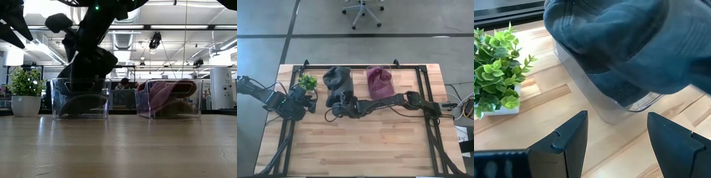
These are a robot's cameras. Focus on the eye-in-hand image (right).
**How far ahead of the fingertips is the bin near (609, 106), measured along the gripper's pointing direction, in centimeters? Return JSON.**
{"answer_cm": 20.6}

